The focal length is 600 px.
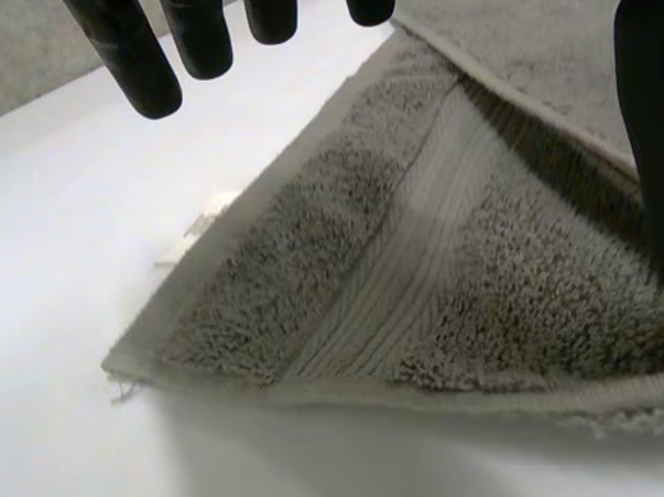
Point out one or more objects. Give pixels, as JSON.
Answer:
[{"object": "towel", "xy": [401, 277]}]

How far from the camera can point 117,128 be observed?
44.8 centimetres

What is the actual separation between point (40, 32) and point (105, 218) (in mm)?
326

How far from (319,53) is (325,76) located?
42 mm

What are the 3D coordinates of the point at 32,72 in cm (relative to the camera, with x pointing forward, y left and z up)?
(58.4, 27.9, 16.5)

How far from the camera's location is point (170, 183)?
34.7 cm

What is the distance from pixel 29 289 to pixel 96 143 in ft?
0.517

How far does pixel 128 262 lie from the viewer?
297 millimetres

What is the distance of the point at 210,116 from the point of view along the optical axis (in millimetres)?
402

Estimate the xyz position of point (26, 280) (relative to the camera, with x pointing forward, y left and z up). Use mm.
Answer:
(320, 156, -16)

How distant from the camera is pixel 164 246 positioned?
29.8 centimetres

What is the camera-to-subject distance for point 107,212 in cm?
34.8

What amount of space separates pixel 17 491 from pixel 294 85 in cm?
27.7

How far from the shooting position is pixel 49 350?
26.3cm

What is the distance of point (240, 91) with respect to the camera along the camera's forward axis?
415 mm
